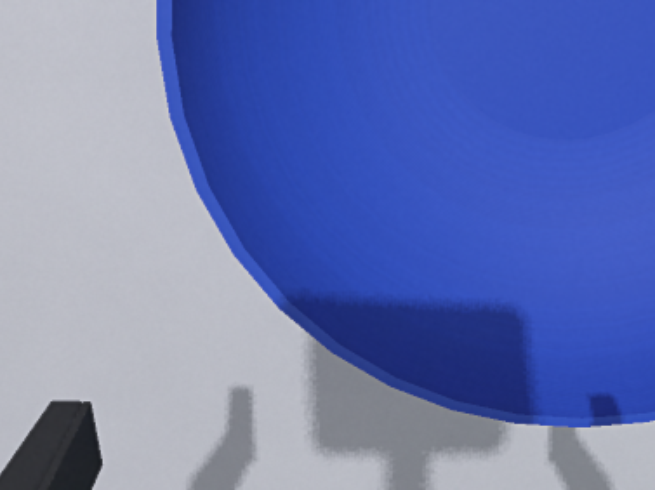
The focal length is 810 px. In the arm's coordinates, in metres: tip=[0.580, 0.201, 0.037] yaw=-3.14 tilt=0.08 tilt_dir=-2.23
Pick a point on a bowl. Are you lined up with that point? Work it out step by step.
Bowl: at (539, 98)
Where the gripper would land: (384, 178)
Error right in the picture ≈ 0.044 m
Error up in the picture ≈ 0.021 m
Picture right, in the arm's axes = (cos(yaw), sin(yaw)) = (cos(-3.14), sin(-3.14)) = (-1.000, -0.002)
Picture up, in the arm's axes = (-sin(yaw), cos(yaw)) = (0.002, -1.000)
Move = error right × picture right + error up × picture up = 0.044 × (-1.000, -0.002) + 0.021 × (0.002, -1.000) = (-0.044, -0.021) m
Goal = tip + move = (0.580, 0.201) + (-0.044, -0.021) = (0.536, 0.180) m
Length of the move = √((-0.044)² + (-0.021)²) = 0.049 m
Lined up (within 0.02 m)? 0.049 ≥ 0.02, so no
